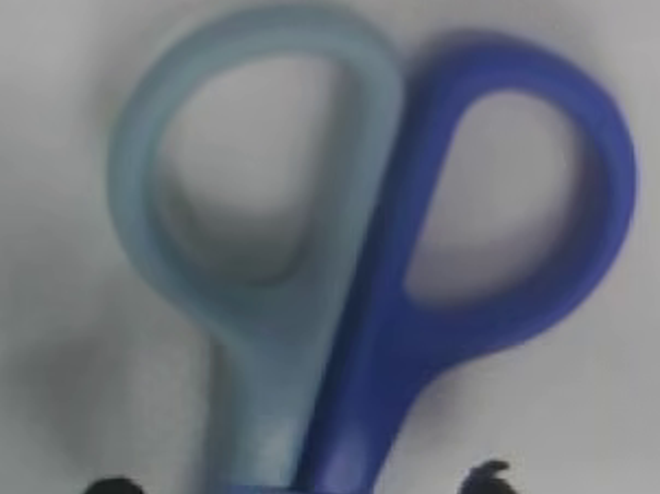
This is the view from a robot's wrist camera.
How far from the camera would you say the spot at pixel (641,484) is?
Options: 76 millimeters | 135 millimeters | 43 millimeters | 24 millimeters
135 millimeters
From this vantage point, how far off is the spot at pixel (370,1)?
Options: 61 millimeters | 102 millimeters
102 millimeters
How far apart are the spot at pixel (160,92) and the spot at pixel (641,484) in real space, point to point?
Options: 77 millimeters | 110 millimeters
77 millimeters
